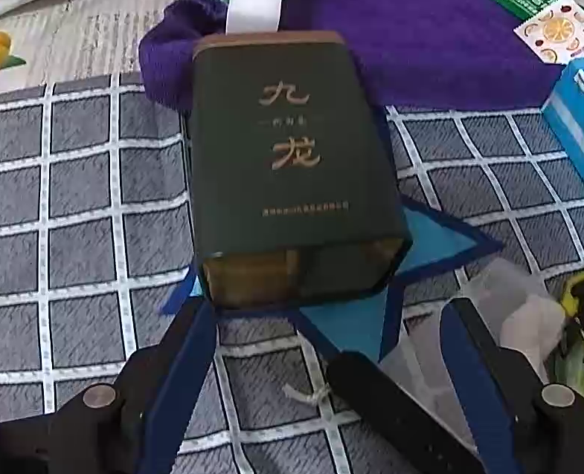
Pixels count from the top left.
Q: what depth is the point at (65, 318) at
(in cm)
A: approximately 19.6 cm
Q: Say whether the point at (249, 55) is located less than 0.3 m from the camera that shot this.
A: yes
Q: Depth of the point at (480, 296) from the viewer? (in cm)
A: approximately 21.3 cm
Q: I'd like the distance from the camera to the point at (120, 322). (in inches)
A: approximately 7.8 in
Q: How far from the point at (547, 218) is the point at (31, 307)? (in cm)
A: approximately 28.3 cm
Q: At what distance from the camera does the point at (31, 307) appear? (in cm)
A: approximately 19.7 cm
